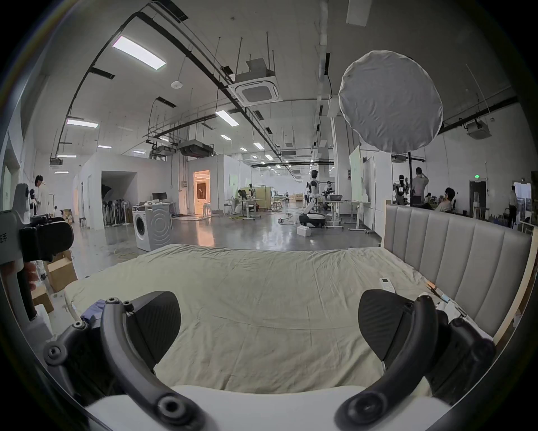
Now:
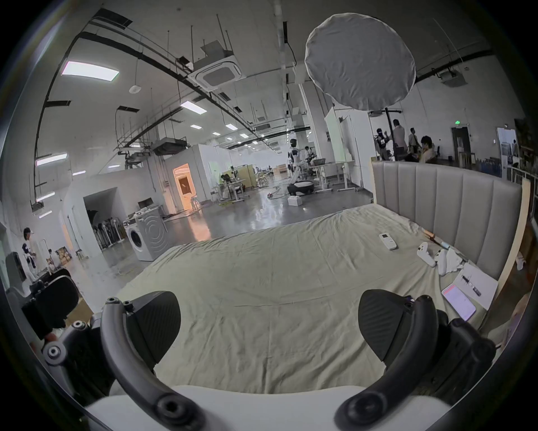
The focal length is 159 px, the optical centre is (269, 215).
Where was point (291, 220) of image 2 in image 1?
[296, 248]
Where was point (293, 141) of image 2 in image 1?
[315, 172]
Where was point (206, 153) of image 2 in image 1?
[229, 165]
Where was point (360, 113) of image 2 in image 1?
[384, 155]
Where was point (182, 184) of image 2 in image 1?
[199, 189]
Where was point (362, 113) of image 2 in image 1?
[386, 156]
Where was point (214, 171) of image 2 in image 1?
[233, 184]
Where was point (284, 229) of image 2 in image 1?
[285, 255]
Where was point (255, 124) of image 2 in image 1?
[282, 149]
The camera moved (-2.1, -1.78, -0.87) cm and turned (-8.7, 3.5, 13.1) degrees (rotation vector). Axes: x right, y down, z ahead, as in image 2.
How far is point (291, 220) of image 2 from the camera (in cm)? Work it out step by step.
In image 1: (296, 248)
Lens distortion: small
With the camera's turn undone = (296, 248) rotated by (8.7, -3.5, -13.1) degrees = (290, 218)
Disparity in y = 218 - 220 = -2 px, too small to triangulate
Depth by eye ≈ 273.2 cm
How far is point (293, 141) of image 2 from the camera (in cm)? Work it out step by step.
In image 1: (315, 172)
Lens distortion: too large to triangulate
Depth by eye ≈ 397.7 cm
